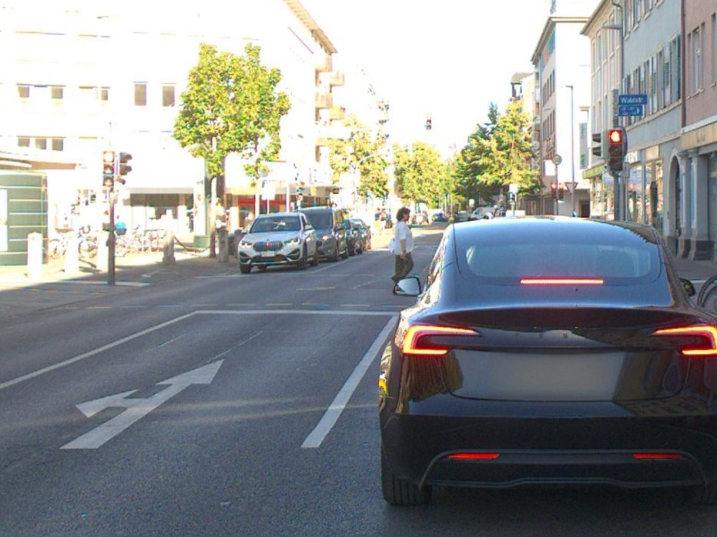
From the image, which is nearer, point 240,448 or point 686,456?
point 686,456

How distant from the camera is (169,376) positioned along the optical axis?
11.9 m

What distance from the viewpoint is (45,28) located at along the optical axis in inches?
3209

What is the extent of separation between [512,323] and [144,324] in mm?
13038

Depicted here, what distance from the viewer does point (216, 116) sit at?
145 feet

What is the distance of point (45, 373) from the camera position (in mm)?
12747

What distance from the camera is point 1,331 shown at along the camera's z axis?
1841cm

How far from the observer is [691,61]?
37.5 m

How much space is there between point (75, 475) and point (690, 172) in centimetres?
3306

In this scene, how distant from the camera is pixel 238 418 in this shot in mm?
9467

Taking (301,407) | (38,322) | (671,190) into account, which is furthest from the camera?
(671,190)

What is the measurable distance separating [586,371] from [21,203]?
3426 centimetres

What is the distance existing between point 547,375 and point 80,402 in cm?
575

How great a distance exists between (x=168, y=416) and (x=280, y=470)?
2.22 metres

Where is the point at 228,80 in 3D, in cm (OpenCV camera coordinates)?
(-465, -649, 4556)

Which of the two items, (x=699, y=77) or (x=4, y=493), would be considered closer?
(x=4, y=493)

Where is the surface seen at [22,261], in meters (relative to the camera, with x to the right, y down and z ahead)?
(-9.78, -0.23, 38.11)

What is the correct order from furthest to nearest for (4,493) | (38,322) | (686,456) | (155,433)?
(38,322)
(155,433)
(4,493)
(686,456)

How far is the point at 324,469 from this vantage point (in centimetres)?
757

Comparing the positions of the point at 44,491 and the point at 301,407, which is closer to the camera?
the point at 44,491

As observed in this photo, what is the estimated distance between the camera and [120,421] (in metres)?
9.36

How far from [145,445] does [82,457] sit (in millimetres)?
446

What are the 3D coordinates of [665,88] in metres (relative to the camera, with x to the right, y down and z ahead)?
(10.58, -5.96, 42.00)
